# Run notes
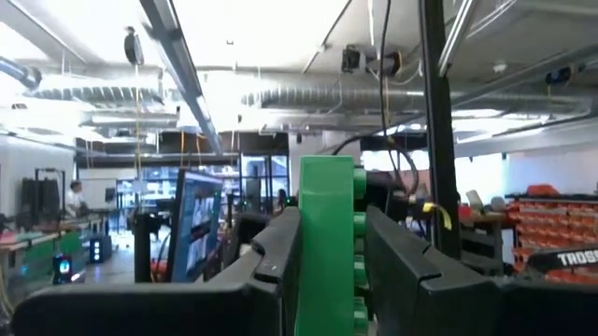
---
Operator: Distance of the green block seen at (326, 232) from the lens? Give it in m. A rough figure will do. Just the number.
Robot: 0.1
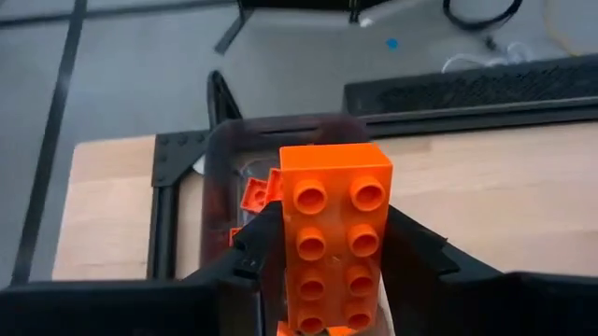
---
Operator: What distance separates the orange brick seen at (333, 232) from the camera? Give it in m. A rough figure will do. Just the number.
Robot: 0.1
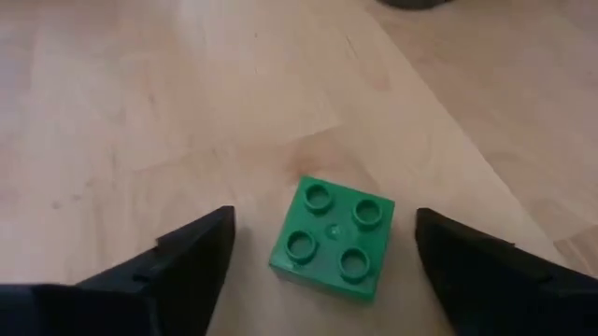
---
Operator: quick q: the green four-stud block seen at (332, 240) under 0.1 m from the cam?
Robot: yes
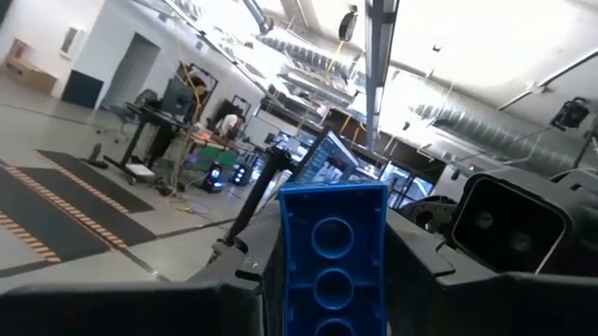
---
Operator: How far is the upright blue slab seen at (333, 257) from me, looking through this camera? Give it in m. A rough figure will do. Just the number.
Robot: 0.1
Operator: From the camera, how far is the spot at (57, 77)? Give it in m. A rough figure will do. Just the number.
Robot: 5.1
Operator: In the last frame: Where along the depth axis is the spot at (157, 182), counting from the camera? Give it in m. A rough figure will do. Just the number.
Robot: 4.3
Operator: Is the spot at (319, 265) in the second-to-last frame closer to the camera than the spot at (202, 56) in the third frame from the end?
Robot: yes
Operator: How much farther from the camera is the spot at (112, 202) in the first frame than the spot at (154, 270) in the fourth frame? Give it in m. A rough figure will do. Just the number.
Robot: 2.5
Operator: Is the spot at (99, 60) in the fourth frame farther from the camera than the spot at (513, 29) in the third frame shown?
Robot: yes
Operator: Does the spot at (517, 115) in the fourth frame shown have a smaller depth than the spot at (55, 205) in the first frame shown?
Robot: yes
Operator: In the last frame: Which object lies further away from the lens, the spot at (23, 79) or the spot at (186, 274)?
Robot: spot at (23, 79)
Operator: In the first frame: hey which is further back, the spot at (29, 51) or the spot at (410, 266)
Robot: spot at (29, 51)
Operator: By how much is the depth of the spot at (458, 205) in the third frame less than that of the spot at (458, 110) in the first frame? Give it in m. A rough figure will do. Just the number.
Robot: 4.1
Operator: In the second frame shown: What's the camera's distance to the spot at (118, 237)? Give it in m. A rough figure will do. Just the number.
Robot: 0.3
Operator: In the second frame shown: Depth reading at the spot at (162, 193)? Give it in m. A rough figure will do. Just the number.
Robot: 0.3
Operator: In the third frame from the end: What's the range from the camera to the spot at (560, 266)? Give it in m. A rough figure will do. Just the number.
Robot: 0.3
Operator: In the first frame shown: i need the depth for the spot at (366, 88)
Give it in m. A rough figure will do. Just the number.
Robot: 4.1
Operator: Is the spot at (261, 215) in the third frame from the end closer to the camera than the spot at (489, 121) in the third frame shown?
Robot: yes
